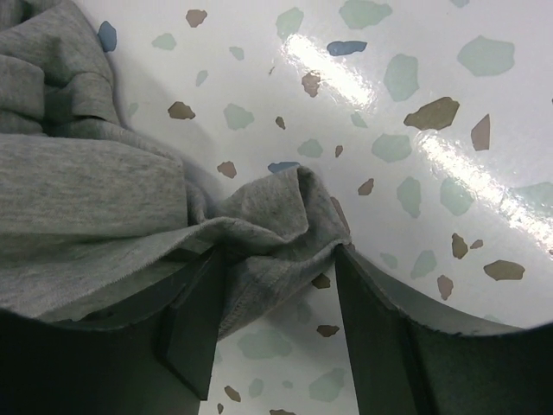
[request] What lateral correction lines the TCP up with the grey cloth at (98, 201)? Give it in centimeters.
[reply] left: 6.9 centimetres
[request] What's the z-distance of the grey cloth from the camera? Give it in centimeters.
[reply] 12.9 centimetres
